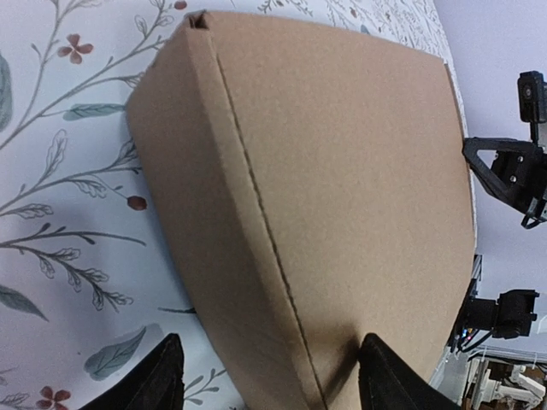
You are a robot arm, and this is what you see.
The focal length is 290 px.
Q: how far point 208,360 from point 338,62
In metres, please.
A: Just about 0.139 m.
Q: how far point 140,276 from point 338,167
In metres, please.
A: Just about 0.085 m.
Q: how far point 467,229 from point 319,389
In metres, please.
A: Just about 0.227 m.
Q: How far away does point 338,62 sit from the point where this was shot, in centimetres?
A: Somewhere near 9.5 cm.
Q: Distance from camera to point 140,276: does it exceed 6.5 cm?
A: Yep.
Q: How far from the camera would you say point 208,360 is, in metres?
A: 0.122 m from the camera.
